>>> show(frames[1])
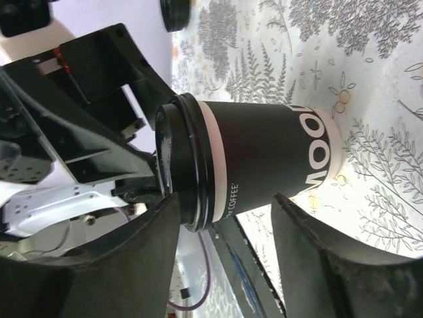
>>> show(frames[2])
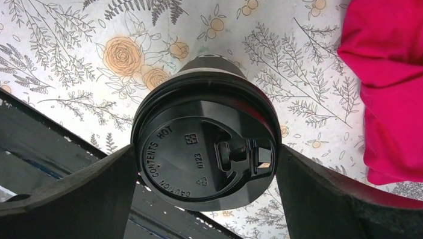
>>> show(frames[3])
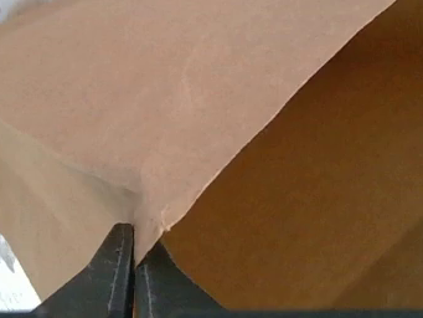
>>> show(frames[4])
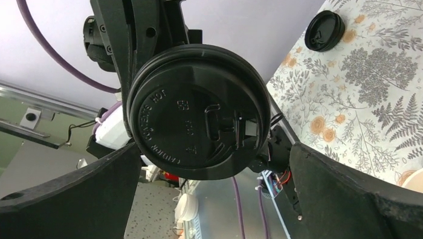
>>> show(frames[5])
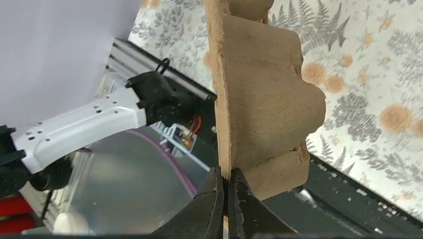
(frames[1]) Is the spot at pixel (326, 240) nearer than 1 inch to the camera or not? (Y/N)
N
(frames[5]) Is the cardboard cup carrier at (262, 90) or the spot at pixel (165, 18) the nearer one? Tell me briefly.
The cardboard cup carrier at (262, 90), it seems.
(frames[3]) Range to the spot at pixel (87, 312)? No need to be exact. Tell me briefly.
3 inches.
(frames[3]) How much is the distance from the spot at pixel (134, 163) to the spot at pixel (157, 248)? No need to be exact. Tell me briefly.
About 1 inch, straight-line.
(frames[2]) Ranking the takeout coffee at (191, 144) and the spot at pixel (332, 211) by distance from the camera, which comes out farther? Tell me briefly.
The farther one is the takeout coffee at (191, 144).
